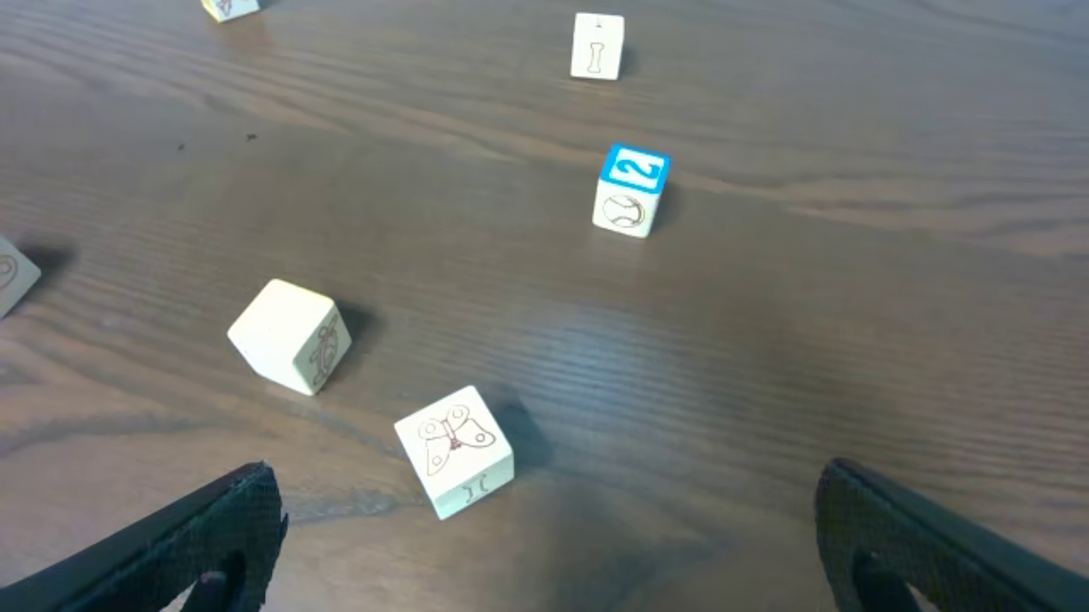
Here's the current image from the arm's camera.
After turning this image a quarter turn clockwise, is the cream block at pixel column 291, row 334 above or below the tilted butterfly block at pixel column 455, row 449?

above

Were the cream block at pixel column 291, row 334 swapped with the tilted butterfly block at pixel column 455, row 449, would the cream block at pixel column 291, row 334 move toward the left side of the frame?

no

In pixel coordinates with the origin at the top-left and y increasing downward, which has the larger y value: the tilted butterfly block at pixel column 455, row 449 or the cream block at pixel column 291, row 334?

the tilted butterfly block

